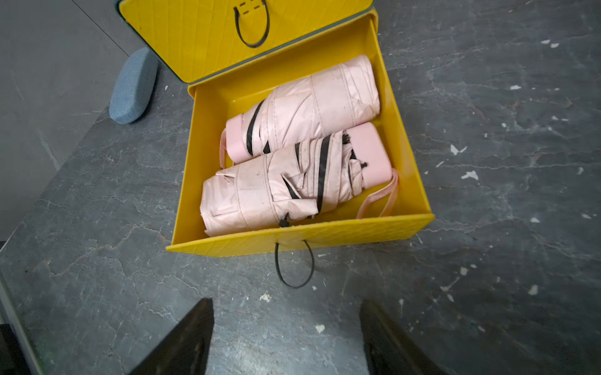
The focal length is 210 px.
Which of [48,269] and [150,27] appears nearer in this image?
[150,27]

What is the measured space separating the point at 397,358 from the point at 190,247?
0.148 meters

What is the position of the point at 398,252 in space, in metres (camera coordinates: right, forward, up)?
(0.088, 0.170, -0.049)

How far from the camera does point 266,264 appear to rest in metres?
0.201

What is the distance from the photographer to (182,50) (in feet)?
0.601

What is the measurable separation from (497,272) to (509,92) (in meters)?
0.150

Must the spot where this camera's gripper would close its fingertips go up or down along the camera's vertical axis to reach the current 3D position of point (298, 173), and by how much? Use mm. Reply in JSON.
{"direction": "up", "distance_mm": 62}

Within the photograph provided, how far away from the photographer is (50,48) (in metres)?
0.390

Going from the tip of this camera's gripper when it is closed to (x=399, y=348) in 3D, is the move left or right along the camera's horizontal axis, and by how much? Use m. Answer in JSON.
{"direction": "right", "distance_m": 0.031}

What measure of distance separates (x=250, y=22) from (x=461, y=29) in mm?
227

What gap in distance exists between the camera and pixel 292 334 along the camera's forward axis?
0.566ft

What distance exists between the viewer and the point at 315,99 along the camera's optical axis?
190mm

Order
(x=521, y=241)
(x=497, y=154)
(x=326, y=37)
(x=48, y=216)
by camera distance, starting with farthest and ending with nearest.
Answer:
(x=48, y=216)
(x=326, y=37)
(x=497, y=154)
(x=521, y=241)

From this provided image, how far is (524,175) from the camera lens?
162 millimetres

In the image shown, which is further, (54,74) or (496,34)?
(54,74)

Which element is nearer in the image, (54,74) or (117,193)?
(117,193)

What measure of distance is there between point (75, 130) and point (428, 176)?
0.642m

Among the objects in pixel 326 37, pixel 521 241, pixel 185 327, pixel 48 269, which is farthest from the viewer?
pixel 48 269

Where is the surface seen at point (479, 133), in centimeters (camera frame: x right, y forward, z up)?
(16.6, 18.3, 4.4)

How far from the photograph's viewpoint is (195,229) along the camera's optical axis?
0.191 meters

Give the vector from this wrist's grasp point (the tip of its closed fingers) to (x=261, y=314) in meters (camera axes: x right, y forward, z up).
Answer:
(-0.029, 0.091, -0.053)

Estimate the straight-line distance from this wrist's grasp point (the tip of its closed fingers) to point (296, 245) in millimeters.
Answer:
82

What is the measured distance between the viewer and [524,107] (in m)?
0.179

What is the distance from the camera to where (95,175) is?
1.139ft

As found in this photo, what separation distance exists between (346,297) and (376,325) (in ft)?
0.305

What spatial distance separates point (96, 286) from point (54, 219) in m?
0.175

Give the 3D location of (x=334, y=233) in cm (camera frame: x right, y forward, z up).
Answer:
(3.1, 14.4, -2.9)
